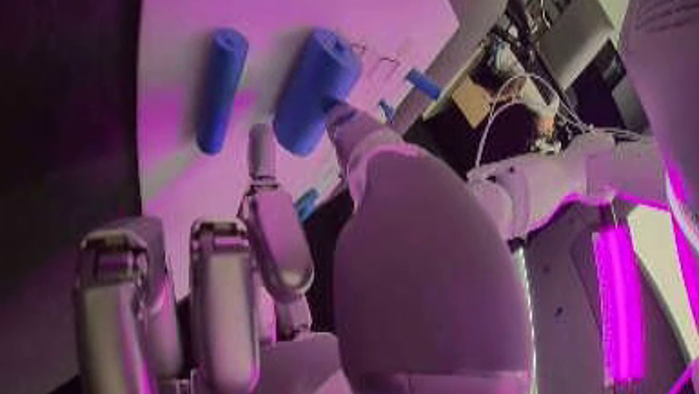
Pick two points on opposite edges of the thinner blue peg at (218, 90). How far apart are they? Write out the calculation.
Physical size ~ 4.9 cm
Edge pixels: (204, 154), (233, 30)
Size in pixels = sqrt((233 - 204)**2 + (154 - 30)**2) = 127 px
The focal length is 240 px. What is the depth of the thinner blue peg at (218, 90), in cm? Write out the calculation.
Distance from the camera = focal length * physical size / size in pixels = 240 * 4.9 / 127 = 9.3 cm
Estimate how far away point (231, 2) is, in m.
0.080
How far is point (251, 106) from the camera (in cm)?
13.5
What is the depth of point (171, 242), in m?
0.173
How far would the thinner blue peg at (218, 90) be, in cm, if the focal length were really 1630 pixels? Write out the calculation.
Distance from the camera = focal length * physical size / size in pixels = 1630 * 4.9 / 127 = 62.9 cm
